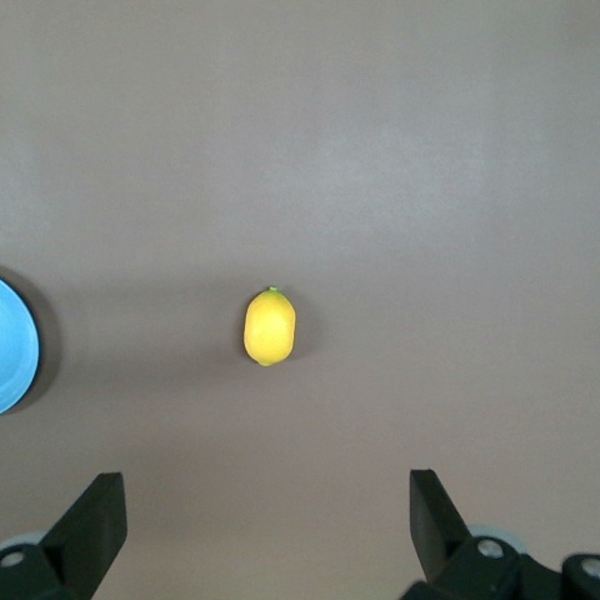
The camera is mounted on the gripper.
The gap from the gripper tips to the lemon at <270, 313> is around 38.5 cm.
